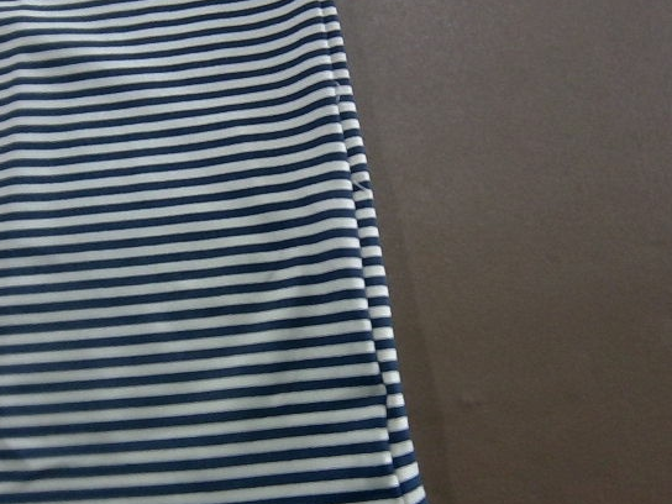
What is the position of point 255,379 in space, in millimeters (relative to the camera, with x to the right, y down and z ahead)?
(-24, 38, 168)

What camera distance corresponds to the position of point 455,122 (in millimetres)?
190

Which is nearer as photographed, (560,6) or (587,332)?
(587,332)

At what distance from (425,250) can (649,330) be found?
0.226 ft

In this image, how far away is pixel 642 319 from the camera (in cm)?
17.0

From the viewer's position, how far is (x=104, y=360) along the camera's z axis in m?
0.174

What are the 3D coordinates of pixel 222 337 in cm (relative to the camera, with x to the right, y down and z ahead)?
(-3.4, 2.6, 17.3)

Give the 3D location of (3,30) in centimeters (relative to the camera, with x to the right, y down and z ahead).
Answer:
(-12.3, -8.2, 20.7)

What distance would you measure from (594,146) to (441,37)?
6.3 cm

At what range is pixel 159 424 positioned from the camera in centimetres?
16.7

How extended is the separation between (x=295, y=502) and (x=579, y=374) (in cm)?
8.8

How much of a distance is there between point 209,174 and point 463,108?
0.088 meters

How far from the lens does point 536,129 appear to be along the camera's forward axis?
0.616 ft

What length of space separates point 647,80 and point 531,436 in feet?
0.401

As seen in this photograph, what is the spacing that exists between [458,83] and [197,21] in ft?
0.318

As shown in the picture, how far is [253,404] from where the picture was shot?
16.7cm

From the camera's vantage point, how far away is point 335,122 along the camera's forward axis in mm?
186

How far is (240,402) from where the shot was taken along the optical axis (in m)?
0.167

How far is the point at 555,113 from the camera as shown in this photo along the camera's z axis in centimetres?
18.9

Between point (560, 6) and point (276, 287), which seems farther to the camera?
point (560, 6)
